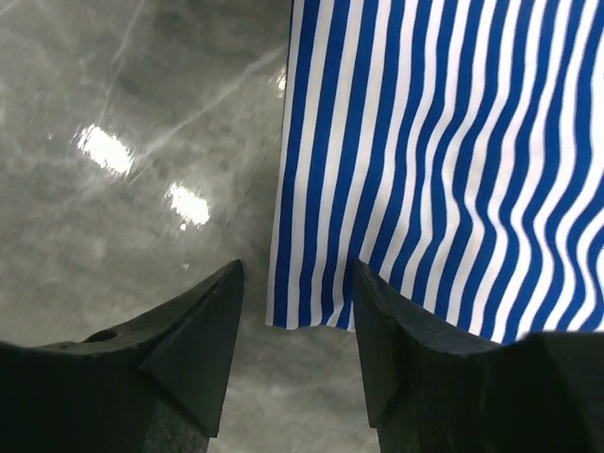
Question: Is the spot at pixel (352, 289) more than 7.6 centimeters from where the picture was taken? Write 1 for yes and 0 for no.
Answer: 1

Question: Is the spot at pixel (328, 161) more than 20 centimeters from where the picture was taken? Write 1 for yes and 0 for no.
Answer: 0

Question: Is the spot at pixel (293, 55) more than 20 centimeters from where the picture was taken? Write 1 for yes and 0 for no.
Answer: 0

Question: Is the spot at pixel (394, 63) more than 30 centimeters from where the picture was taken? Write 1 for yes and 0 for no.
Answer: 0

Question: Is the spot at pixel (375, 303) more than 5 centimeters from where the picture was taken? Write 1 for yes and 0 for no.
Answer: 1

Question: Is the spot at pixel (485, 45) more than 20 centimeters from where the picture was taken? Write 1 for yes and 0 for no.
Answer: 0

